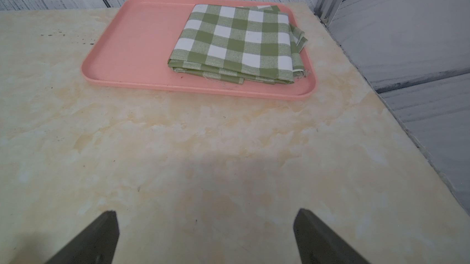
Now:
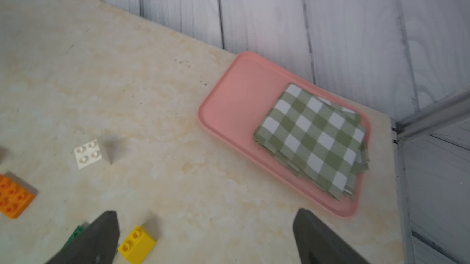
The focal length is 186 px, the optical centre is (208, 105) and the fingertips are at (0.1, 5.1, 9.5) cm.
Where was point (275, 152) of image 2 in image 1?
[200, 68]
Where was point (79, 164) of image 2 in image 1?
out of view
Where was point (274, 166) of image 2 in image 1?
[207, 85]
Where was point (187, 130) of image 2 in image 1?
[74, 98]
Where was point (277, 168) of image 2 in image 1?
[212, 85]
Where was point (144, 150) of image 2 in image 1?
[1, 151]
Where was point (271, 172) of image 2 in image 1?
[205, 91]
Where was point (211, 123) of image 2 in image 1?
[107, 77]
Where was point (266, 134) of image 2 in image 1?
[181, 54]
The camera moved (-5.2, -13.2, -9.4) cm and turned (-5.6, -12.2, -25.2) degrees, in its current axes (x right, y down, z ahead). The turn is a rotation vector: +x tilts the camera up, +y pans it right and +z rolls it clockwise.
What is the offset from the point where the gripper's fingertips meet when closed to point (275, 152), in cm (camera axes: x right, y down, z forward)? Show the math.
Same point in image 1: (200, 68)
Lens distortion: small
Without the rotation = (200, 68) rotated by (5.6, 12.2, 25.2) degrees = (261, 57)
Parallax in y = 57 − 152 = -95 px
Pixels from centre = 57 − 105 = -48 px
Depth = (focal length × move down − pixels from centre × move ahead) ÷ parallax = (186 × (-13.2) − (-48) × (-9.4)) ÷ (-95) = (-2455.2 − 451.2) ÷ (-95) = -2906.4 ÷ (-95) = 30.6 cm
Right of the camera ≈ 11.0 cm
Down from the camera ≈ 7.2 cm
From the fingertips = (right, down, depth) − fingertips = (11.0, 7.2, 30.6) − (0.1, 5.1, 9.5) = (10.9, 2.1, 21.1) cm
Between the fingers? no
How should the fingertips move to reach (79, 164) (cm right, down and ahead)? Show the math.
Same point in image 1: out of view, so can't triangulate
Depth ≈ 26.3 cm
Right of the camera ≈ -18.1 cm
Down from the camera ≈ 7.7 cm
From the fingertips = (right, down, depth) − fingertips = (-18.1, 7.7, 26.3) − (0.1, 5.1, 9.5) = (-18.2, 2.6, 16.8) cm
Between the fingers? no
